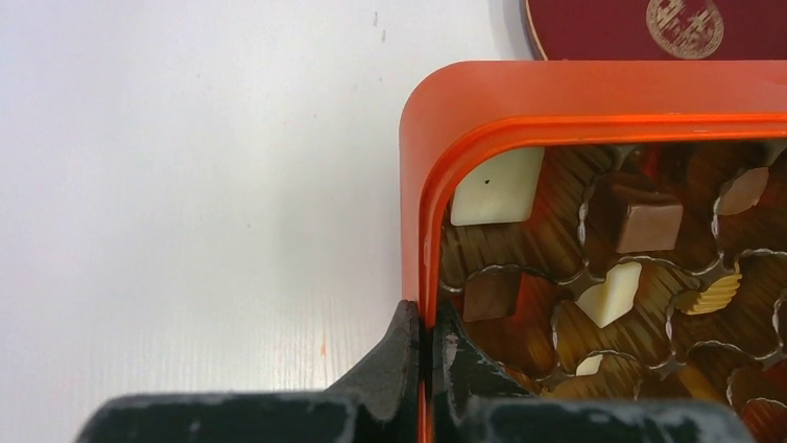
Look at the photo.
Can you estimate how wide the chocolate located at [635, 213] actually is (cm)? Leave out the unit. 3
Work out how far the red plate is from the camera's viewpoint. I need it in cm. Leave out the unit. 37
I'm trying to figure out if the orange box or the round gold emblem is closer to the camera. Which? orange box
